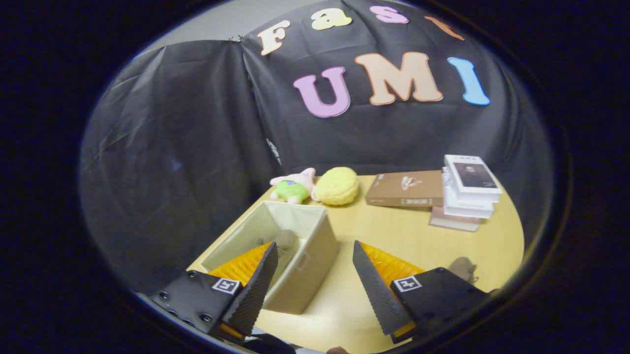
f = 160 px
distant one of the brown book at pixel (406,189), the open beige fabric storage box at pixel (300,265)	brown book
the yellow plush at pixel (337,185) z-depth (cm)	55
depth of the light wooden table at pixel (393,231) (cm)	41
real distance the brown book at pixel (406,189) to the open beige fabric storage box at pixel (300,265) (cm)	42
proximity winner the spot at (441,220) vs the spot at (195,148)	spot at (441,220)
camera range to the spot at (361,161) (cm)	86
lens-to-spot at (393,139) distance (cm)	71
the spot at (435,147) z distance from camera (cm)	62
